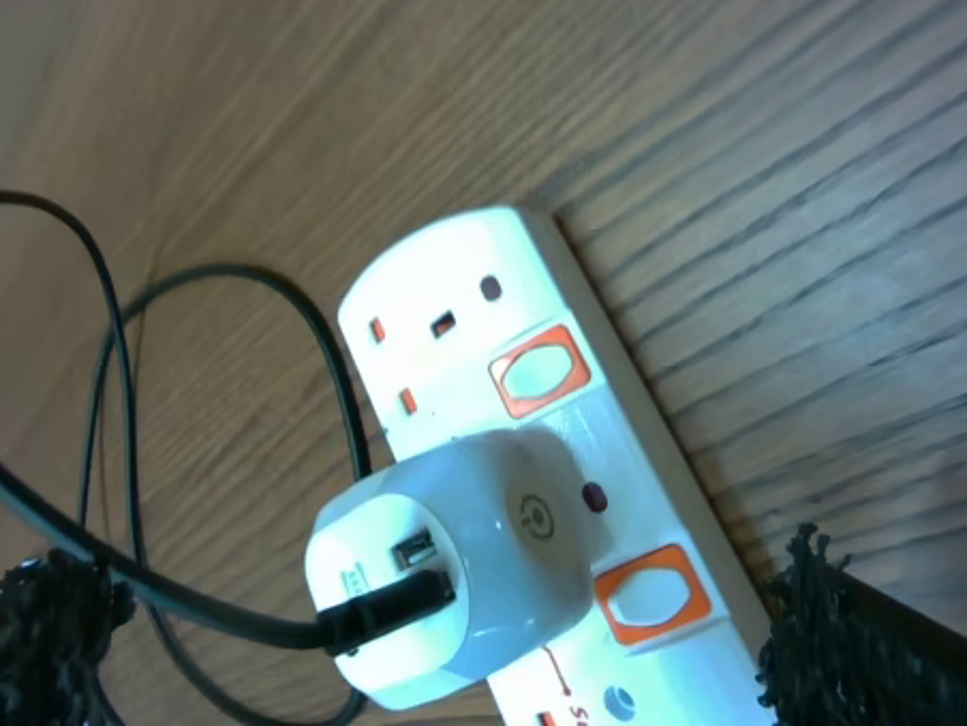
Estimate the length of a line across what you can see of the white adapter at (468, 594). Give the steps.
True size ≈ 4.5 cm
Endpoints: (412, 460), (499, 669)
Size in pixels = √((499 - 412)² + (669 - 460)²) = 226 px
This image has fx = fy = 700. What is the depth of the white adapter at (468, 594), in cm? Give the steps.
Distance = focal length × true size / size in pixels = 700 × 4.5 / 226 = 13.9 cm
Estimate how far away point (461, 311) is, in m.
0.177
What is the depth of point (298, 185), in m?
0.258
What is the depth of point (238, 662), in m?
0.297
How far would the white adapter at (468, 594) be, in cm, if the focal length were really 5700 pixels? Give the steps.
Distance = focal length × true size / size in pixels = 5700 × 4.5 / 226 = 113.5 cm
